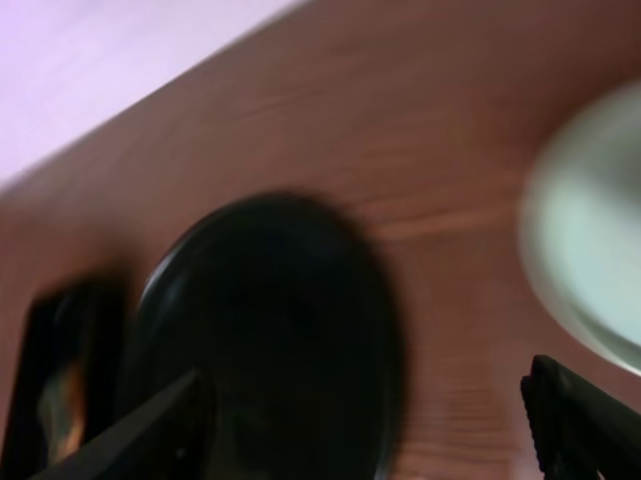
[INFO] farther from viewpoint the surface at (506, 374) vs the surface at (19, 395): The surface at (19, 395).
[INFO] deeper object, the surface at (289, 118) vs the surface at (54, 118): The surface at (54, 118).
[INFO] the surface at (457, 120) camera range: 0.383 meters.
[INFO] greater camera distance (the surface at (166, 82), the surface at (444, 196)): The surface at (166, 82).
